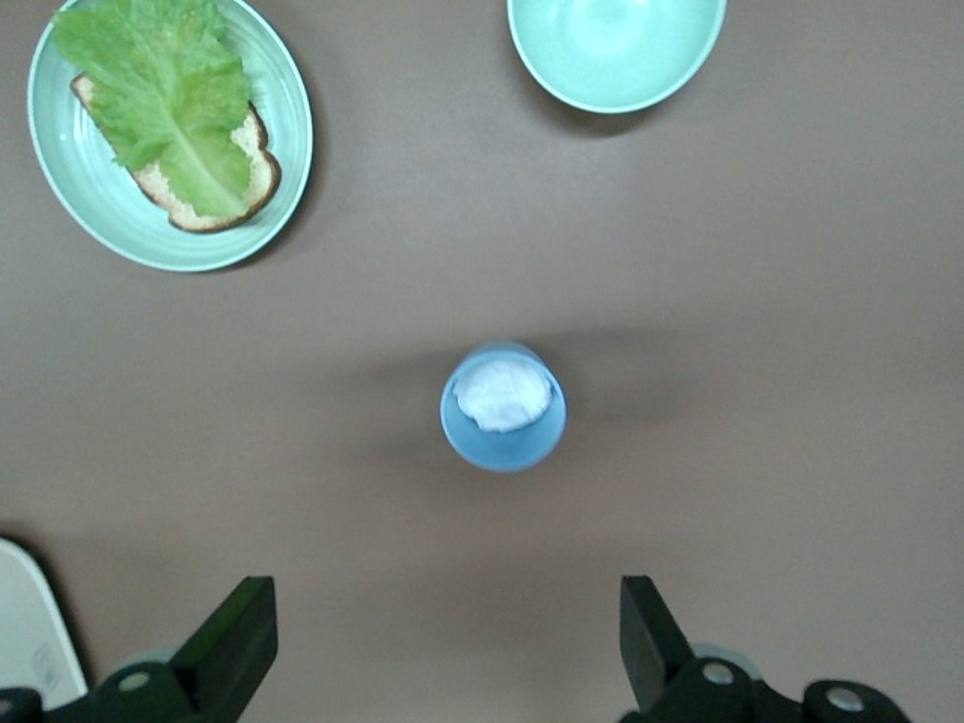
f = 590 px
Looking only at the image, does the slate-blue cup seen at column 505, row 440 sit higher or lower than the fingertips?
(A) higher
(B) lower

(A) higher

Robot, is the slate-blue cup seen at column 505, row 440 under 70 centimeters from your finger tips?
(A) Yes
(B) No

(A) Yes

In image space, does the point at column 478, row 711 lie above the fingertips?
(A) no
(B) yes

(A) no

